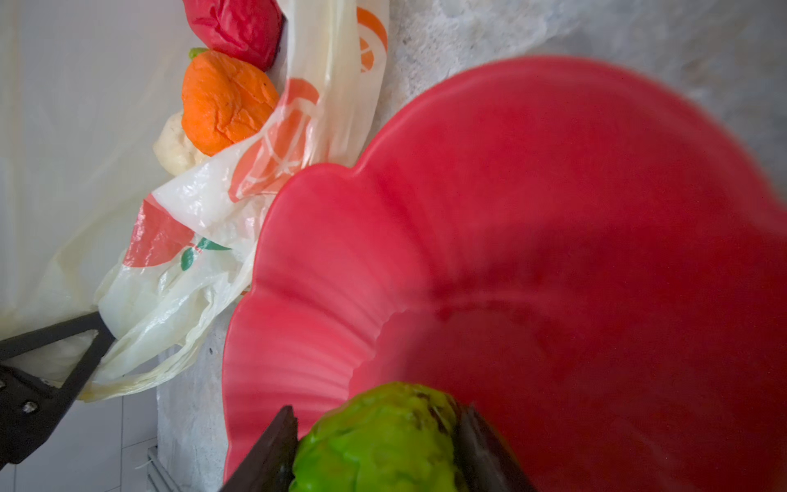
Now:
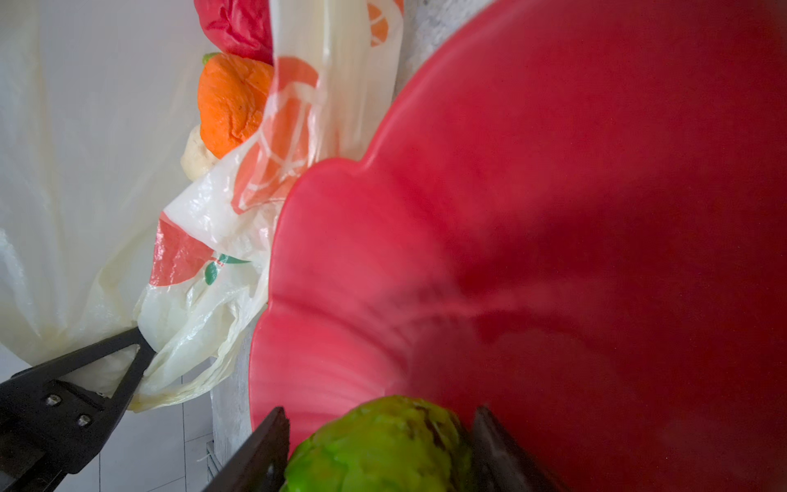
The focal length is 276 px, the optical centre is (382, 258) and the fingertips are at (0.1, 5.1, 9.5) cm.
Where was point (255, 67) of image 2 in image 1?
[243, 68]
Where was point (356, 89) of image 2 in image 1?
[347, 107]
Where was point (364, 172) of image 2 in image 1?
[354, 178]
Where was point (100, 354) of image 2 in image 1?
[52, 338]
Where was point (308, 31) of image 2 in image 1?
[315, 59]
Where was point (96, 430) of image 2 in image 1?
[43, 418]
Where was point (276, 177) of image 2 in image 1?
[273, 173]
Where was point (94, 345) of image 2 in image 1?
[45, 328]
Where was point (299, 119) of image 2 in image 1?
[299, 127]
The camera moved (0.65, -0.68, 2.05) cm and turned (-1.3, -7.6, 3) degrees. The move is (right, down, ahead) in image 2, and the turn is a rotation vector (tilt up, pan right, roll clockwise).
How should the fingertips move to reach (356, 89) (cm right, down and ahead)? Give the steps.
Same point in image 1: (347, 107)
Lens distortion: small
Corrected for the turn = (347, 107) rotated by (1.3, 7.6, -3) degrees = (376, 101)
Parallax in x = 376 − 356 = 20 px
Pixels from centre = 376 − 382 = -6 px
Depth = (focal length × move right − pixels from centre × move ahead) / parallax = (276 × 0.65 − (-6) × 2.05) / 20 = (179.4 − (-12.3)) / 20 = 191.7 / 20 = 9.6 cm
Right of the camera ≈ -0.9 cm
Down from the camera ≈ -5.5 cm
Offset = (right, down, depth) − fingertips = (-0.9, -5.5, 9.6) − (0.1, 5.1, 9.5) = (-1.0, -10.6, 0.1) cm
Between the fingers? no
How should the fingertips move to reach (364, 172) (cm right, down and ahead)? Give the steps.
Same point in image 1: (354, 178)
Lens distortion: small
Corrected for the turn = (354, 178) rotated by (1.3, 7.6, -3) degrees = (386, 172)
Parallax in x = 386 − 364 = 22 px
Pixels from centre = 386 − 382 = 4 px
Depth = (focal length × move right − pixels from centre × move ahead) / parallax = (276 × 0.65 − 4 × 2.05) / 22 = (179.4 − 8.2) / 22 = 171.2 / 22 = 7.8 cm
Right of the camera = (x − centre x) × depth / focal length = (364 − 382) × 7.8 / 276 = -0.5 cm
Down from the camera = (y − centre y) × depth / focal length = (172 − 258) × 7.8 / 276 = -2.4 cm
Offset = (right, down, depth) − fingertips = (-0.5, -2.4, 7.8) − (0.1, 5.1, 9.5) = (-0.6, -7.5, -1.7) cm
Between the fingers? no
